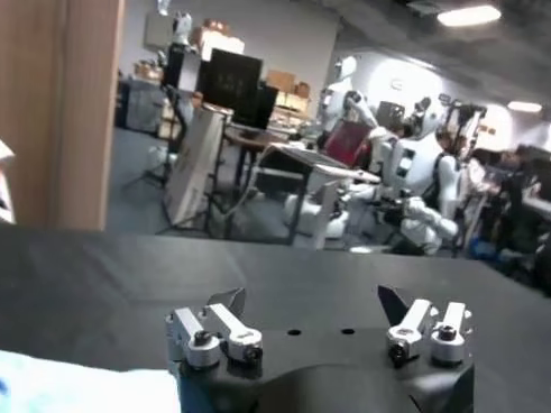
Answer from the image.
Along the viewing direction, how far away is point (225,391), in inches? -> 5.6 in.
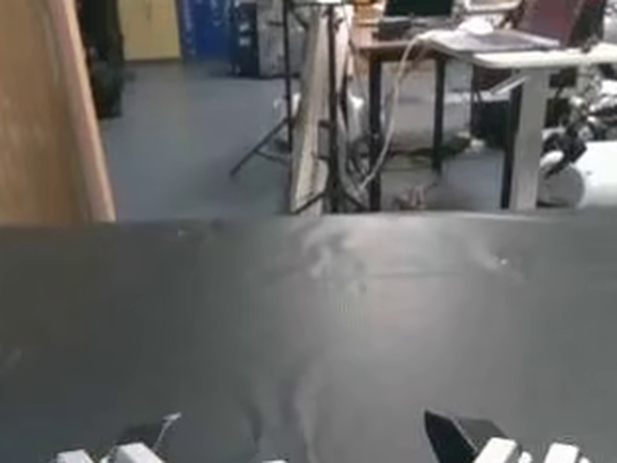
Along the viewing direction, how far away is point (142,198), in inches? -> 124.5 in.
